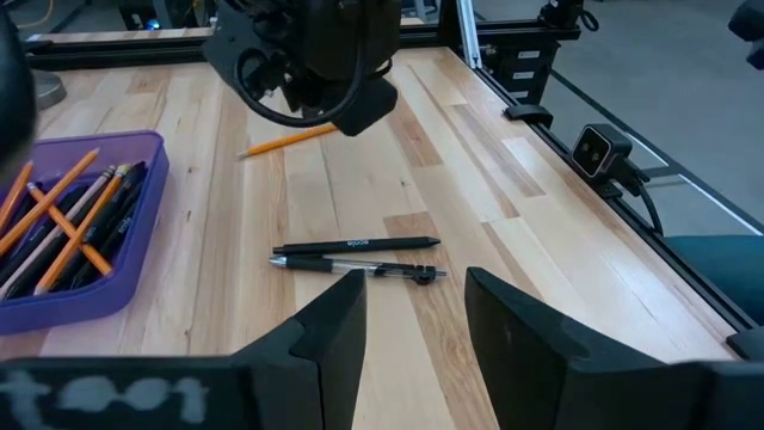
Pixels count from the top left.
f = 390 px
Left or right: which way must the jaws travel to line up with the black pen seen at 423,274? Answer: Right.
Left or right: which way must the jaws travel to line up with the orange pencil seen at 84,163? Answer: Left.
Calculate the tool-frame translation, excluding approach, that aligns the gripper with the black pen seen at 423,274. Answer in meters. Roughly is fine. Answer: Right: 0.02 meters / down: 0.09 meters.
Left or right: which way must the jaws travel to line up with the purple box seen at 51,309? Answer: Left.
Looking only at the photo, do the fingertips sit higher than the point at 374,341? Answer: Yes.
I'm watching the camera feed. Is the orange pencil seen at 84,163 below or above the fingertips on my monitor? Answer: Above.
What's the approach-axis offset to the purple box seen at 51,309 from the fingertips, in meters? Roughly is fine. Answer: 0.13 meters.
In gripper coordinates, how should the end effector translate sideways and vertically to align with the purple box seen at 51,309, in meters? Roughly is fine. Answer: Left: 0.24 meters / down: 0.09 meters.
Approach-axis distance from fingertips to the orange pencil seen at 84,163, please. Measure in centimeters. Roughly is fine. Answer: 28 centimeters.
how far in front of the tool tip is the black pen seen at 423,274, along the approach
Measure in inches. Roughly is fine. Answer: 7 inches.
